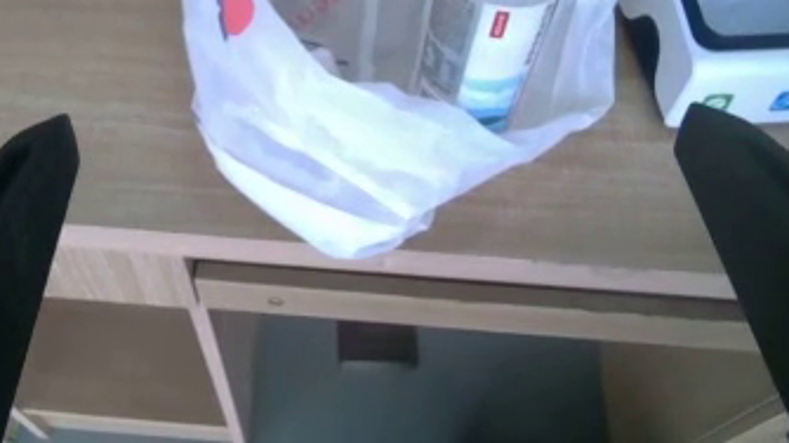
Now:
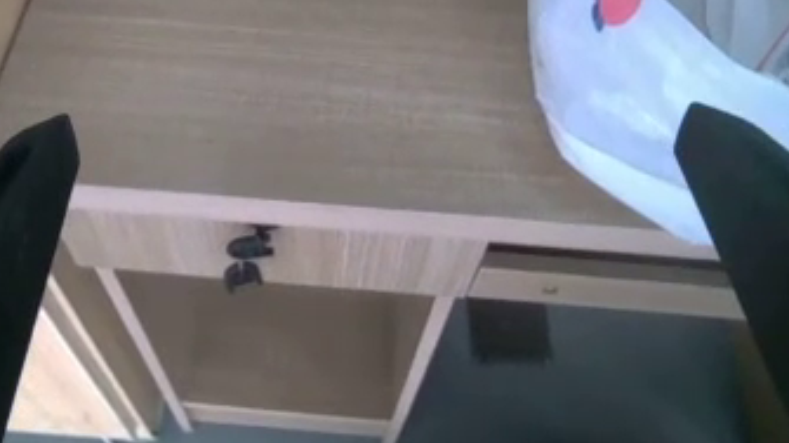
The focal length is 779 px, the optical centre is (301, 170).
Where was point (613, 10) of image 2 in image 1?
[233, 19]
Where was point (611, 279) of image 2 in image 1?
[325, 290]
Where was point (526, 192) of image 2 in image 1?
[189, 204]
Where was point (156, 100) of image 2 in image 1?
out of view
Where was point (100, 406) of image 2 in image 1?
out of view
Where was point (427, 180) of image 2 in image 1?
[88, 192]
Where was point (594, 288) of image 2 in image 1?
[315, 299]
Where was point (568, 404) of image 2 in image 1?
[429, 409]
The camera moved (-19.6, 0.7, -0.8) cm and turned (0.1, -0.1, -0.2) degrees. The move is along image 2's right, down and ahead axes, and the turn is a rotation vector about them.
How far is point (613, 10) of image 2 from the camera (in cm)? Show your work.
In image 1: (233, 19)
Lens distortion: small
Without the rotation = (233, 19) rotated by (-0.1, 0.1, 0.2) degrees = (235, 20)
Shift in x = 235 − 613 = -378 px
Pixels from centre = 235 − 301 = -66 px
Depth = (focal length × move right − pixels from centre × move ahead) ÷ shift = (779 × (-19.6) − (-66) × (-0.8)) ÷ (-378) = (-15268.4 − 52.8) ÷ (-378) = -15321.2 ÷ (-378) = 40.5 cm
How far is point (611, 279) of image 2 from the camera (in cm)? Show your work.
In image 1: (325, 290)
Lens distortion: small
Without the rotation = (325, 290) rotated by (-0.1, 0.1, 0.2) degrees = (326, 291)
Shift in x = 326 − 611 = -285 px
Pixels from centre = 326 − 301 = 25 px
Depth = (focal length × move right − pixels from centre × move ahead) ÷ shift = (779 × (-19.6) − 25 × (-0.8)) ÷ (-285) = (-15268.4 − (-20)) ÷ (-285) = -15248.4 ÷ (-285) = 53.5 cm
